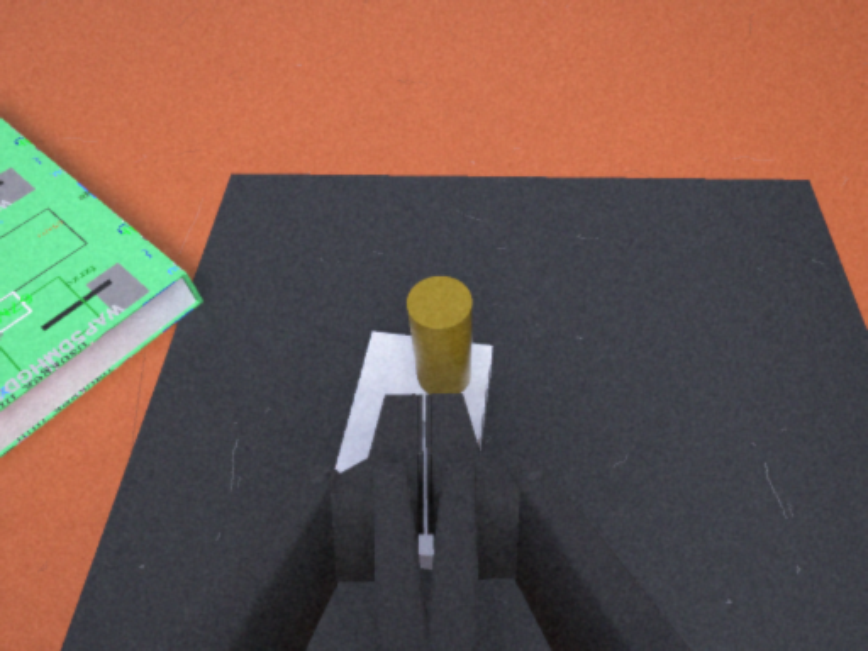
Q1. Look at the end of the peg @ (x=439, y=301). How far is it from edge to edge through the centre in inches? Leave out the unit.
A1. 0.9

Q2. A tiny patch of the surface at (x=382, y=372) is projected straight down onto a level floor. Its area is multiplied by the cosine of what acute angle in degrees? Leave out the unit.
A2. 0

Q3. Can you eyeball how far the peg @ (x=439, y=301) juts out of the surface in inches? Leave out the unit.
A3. 1.9

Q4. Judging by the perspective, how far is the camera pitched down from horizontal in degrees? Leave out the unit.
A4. 56

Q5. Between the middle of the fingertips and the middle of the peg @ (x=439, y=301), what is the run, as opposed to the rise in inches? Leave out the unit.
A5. 2.1

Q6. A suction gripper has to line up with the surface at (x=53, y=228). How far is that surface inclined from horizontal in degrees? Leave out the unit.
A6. 0

